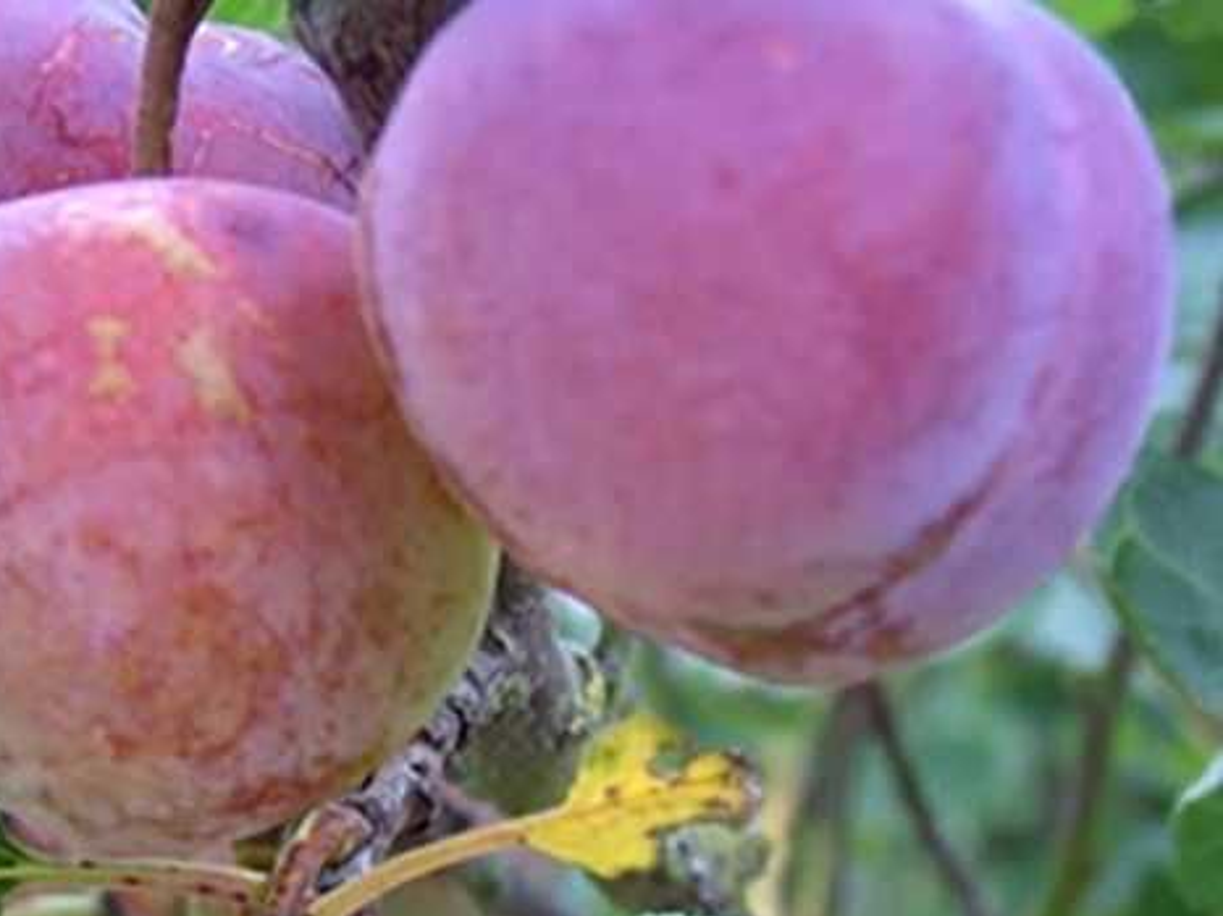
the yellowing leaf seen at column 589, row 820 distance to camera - 33.2 centimeters
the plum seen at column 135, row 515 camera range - 25.6 centimeters
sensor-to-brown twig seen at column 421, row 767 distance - 30.6 centimeters
